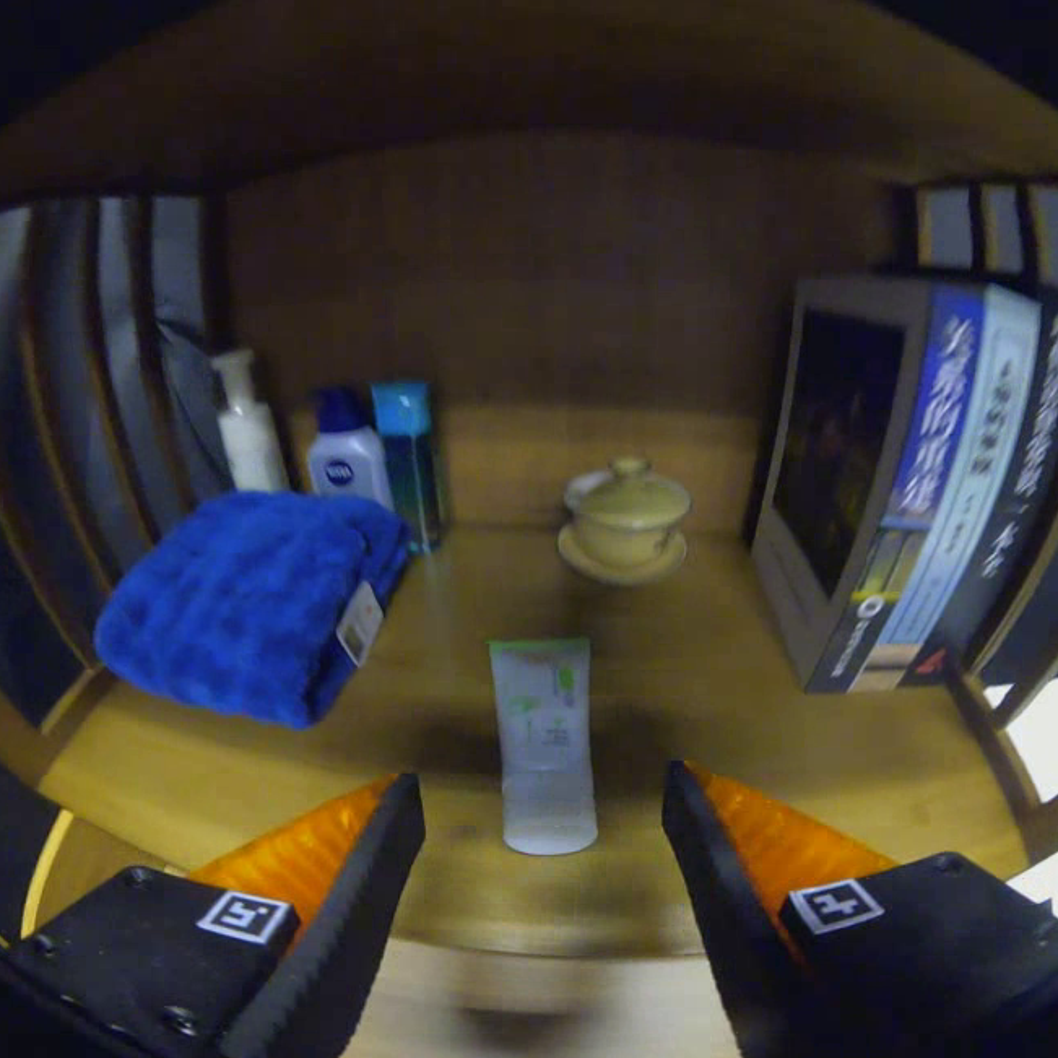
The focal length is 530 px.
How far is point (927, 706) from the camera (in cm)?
25.3
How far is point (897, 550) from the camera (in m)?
0.209
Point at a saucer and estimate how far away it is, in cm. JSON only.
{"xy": [623, 577], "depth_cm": 36.5}
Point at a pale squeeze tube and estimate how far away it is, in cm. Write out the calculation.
Pixel: (545, 748)
Edge pixels: (500, 749), (591, 746)
Span in pixels = sqrt((591 - 500)^2 + (749 - 746)^2) = 91 px
Physical span ≈ 4.3 cm
Depth = focal length * physical span / span in pixels = 530 * 4.3 / 91 = 25.0 cm
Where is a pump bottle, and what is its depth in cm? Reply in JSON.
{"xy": [247, 423], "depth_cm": 35.7}
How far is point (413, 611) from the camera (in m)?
0.345
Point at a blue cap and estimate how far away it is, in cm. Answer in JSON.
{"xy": [338, 408], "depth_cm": 36.2}
